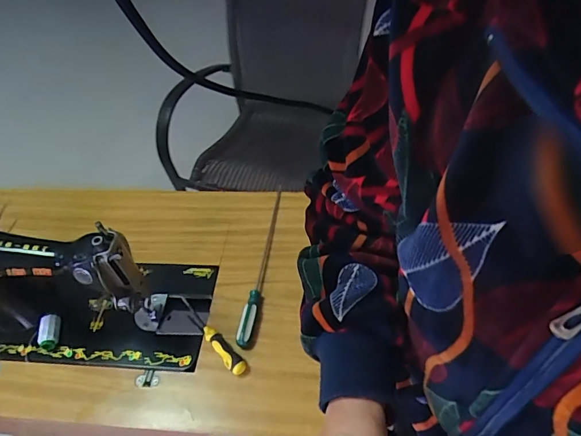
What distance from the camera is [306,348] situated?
351 millimetres

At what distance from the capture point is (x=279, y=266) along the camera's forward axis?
2.288 ft

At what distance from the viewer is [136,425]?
551 millimetres

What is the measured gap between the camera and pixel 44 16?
2.323ft

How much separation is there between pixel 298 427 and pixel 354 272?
285mm

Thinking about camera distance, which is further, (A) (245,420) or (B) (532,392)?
(A) (245,420)

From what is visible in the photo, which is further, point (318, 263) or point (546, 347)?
point (318, 263)

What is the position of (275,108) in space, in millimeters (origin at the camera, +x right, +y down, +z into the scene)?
(-56, -416, 1608)

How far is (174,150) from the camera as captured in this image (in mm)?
1528

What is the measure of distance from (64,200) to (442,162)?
0.787m

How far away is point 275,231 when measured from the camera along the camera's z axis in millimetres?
739

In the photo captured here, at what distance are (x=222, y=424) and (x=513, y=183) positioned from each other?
1.577 feet

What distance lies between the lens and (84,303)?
69.4 cm

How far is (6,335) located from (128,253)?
12.12 inches

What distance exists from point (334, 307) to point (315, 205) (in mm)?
110

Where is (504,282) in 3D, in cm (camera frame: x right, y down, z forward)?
(11.1, 3.3, 21.9)

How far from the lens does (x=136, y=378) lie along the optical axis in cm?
59.7

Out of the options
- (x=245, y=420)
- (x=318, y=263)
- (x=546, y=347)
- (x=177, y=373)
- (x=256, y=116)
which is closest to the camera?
(x=546, y=347)

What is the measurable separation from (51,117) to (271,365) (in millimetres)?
1063

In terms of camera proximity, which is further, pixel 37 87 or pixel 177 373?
pixel 37 87

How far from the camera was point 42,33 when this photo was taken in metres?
0.791

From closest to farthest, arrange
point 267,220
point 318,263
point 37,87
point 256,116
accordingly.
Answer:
1. point 318,263
2. point 267,220
3. point 37,87
4. point 256,116

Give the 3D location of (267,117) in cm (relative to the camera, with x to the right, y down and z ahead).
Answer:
(-8.7, -38.8, 162.7)
